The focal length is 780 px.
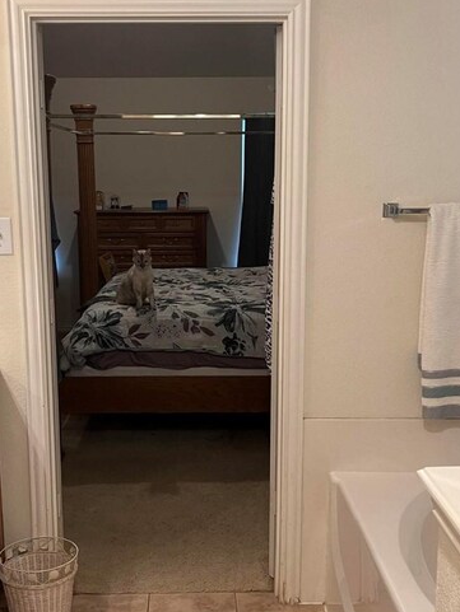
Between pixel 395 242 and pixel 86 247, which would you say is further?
pixel 86 247

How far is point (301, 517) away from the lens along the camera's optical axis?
2.69 meters

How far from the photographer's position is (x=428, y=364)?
8.29 feet

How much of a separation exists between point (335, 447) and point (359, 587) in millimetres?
532

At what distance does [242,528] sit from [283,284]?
4.11 feet

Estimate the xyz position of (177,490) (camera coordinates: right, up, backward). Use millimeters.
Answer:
(-248, -877, -3656)

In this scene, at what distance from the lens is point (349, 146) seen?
2488 millimetres

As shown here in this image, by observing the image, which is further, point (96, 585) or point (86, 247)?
point (86, 247)

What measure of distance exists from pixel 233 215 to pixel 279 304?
4638 millimetres

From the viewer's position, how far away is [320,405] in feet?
8.61

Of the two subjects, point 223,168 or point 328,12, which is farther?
point 223,168

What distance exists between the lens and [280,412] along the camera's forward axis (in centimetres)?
263

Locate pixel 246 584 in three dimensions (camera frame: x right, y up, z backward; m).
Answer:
(0.06, -1.03, -2.85)

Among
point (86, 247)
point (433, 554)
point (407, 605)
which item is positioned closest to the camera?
point (407, 605)

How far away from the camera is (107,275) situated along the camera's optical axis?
6390mm

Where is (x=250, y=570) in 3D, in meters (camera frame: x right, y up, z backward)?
(0.08, -1.01, -2.94)

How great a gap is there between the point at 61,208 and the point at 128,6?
15.2ft

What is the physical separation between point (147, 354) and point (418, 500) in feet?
6.41

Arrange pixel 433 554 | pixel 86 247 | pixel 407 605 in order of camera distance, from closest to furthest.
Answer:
1. pixel 407 605
2. pixel 433 554
3. pixel 86 247

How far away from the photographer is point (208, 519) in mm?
3358

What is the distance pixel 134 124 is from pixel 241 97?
97 centimetres

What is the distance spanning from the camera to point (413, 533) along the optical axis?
2.31m

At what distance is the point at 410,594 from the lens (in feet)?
6.15
